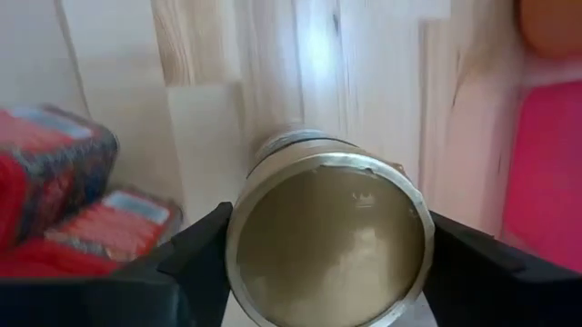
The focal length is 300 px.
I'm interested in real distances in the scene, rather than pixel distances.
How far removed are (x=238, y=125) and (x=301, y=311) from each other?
4.81 inches

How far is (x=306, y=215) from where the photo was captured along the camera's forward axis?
0.082m

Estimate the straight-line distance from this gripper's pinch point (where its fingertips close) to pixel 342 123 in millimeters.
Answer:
96

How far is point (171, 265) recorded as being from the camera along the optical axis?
61 millimetres

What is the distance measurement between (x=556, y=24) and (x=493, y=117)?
0.062 m

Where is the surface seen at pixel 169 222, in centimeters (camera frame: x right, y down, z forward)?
(-6.8, 3.2, 16.1)

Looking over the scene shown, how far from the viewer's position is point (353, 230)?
3.31 inches

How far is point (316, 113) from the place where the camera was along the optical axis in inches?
7.38

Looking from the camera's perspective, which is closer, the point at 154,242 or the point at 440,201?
the point at 154,242

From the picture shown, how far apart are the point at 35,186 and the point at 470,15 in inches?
9.61

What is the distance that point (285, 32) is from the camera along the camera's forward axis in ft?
0.568

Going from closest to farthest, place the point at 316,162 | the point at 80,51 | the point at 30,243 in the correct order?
1. the point at 316,162
2. the point at 30,243
3. the point at 80,51

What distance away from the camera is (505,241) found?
22.7 centimetres

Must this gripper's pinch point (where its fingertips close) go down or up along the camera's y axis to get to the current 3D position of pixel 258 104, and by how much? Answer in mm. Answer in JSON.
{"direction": "up", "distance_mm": 56}

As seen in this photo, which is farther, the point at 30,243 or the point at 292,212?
the point at 30,243

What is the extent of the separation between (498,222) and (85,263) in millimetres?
265

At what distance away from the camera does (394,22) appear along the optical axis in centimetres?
18.0

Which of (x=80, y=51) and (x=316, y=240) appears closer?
(x=316, y=240)

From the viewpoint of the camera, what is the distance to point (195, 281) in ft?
0.226

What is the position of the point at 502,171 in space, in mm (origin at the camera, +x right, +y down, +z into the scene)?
(155, 4, 217)

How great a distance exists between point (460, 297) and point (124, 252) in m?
0.123

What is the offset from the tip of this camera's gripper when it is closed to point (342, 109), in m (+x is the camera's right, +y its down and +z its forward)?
(0.021, -0.054, 0.080)

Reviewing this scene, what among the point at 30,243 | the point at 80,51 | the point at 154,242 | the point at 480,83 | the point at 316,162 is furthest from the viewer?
the point at 480,83

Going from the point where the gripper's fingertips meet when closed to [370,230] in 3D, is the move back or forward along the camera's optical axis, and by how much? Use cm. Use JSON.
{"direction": "back", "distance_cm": 2.5}

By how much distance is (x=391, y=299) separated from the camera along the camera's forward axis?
89 mm

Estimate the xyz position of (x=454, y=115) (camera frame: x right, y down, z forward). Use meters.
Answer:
(0.110, -0.034, 0.201)

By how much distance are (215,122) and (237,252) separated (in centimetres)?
11.4
